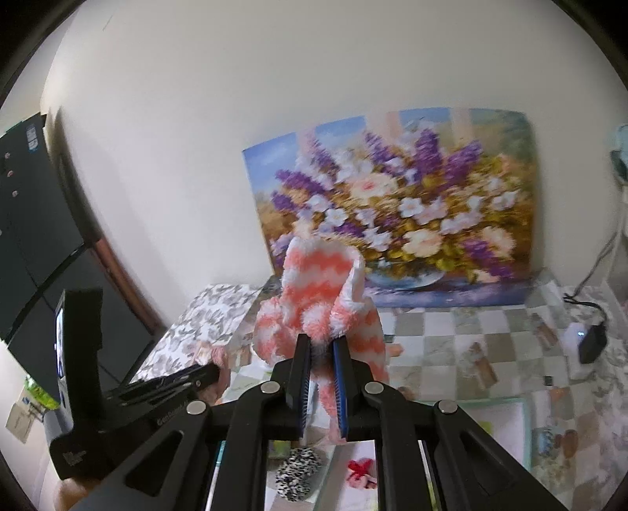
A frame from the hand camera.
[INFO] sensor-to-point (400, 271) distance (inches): 18.5
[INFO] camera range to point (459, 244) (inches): 15.7
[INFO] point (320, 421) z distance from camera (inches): 13.9
